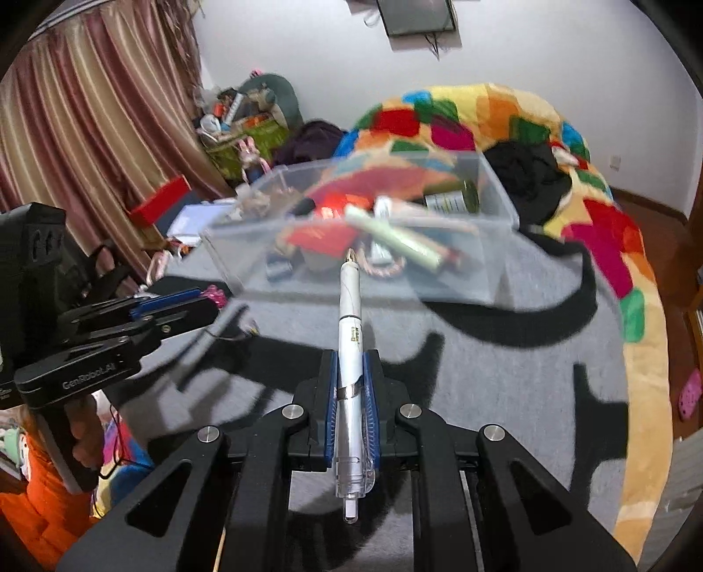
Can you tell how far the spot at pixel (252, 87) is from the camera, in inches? 57.1 in.
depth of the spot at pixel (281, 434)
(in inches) 2.7 in.
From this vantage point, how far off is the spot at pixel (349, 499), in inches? 3.1 in.
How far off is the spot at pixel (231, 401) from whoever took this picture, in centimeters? 17.1 cm.
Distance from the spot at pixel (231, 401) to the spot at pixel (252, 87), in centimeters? 208.2 cm.
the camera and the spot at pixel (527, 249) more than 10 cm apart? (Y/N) Y.
